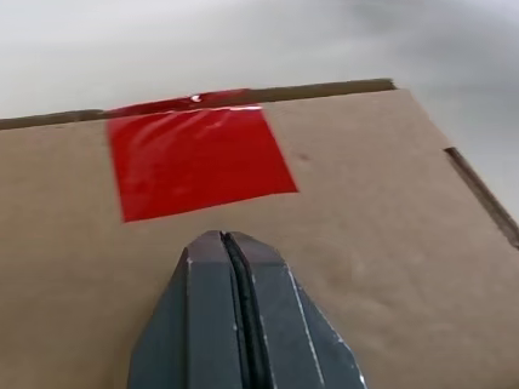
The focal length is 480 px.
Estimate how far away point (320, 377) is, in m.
0.06
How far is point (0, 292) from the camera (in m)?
0.10
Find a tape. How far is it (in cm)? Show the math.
Location: (199, 159)
Edges: (114, 172), (280, 146)
Size in pixels = √((280 − 114)² + (172 − 146)²) = 168 px
True size ≈ 4.2 cm
Distance = focal length × true size / size in pixels = 480 × 4.2 / 168 = 12.0 cm
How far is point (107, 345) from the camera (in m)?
0.09
